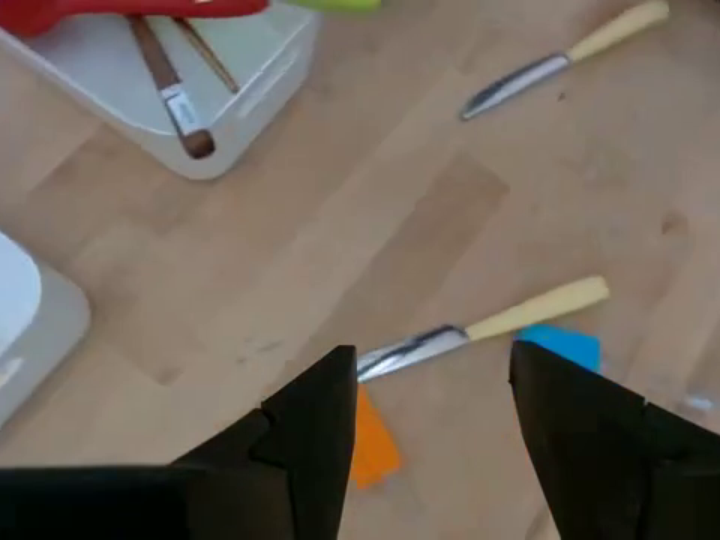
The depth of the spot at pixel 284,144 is 33.3 centimetres.
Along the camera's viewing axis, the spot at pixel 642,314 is 34.4 centimetres out.
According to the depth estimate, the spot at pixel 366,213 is 33.1 centimetres from the camera.
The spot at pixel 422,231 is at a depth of 33.3 centimetres.
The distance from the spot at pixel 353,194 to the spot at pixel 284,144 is 5.7 centimetres.
